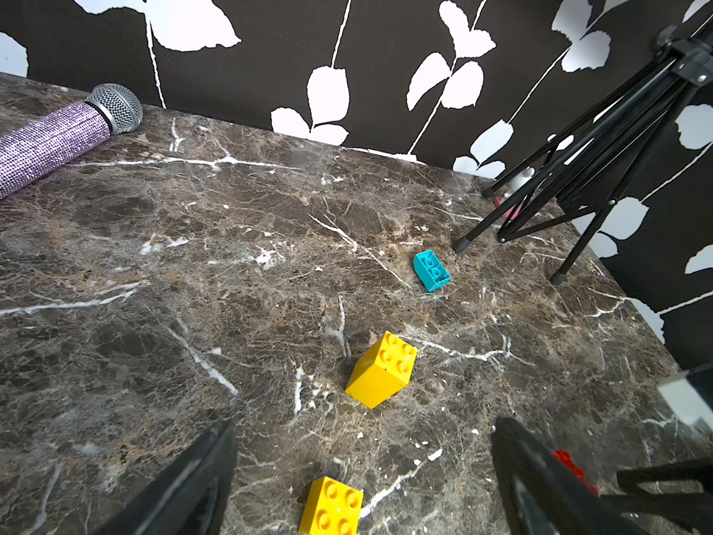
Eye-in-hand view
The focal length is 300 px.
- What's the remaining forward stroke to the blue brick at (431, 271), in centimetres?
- 30 cm
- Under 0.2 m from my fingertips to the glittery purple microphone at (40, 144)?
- no
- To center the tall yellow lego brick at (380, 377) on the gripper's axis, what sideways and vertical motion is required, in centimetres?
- 2 cm to the right and 11 cm down
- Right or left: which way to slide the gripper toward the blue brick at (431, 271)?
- right
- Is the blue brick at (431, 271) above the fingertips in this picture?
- yes
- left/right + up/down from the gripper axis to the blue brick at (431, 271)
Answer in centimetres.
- 10 cm to the right and 11 cm down
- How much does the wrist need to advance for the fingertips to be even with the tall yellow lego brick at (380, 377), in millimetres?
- 120 mm
